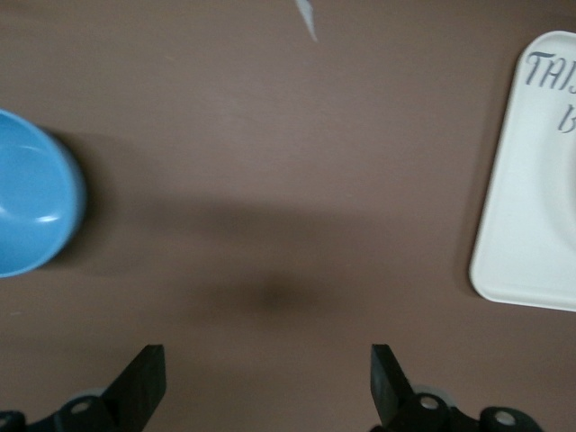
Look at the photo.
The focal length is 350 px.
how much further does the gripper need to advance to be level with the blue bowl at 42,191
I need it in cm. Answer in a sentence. The forward distance from the fingertips along the gripper's pointing direction to the blue bowl at 42,191 is 15.1 centimetres.
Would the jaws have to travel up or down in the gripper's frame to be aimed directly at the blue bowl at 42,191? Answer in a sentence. To aim directly at the blue bowl at 42,191, the end effector must shift, in its own frame, up.
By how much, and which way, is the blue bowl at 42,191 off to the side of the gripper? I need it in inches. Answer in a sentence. The side-to-side move that centers the gripper on the blue bowl at 42,191 is 8.3 inches to the left.
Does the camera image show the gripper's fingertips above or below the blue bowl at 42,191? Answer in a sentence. In the camera image, the gripper's fingertips are below the blue bowl at 42,191.
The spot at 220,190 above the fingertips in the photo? Yes.
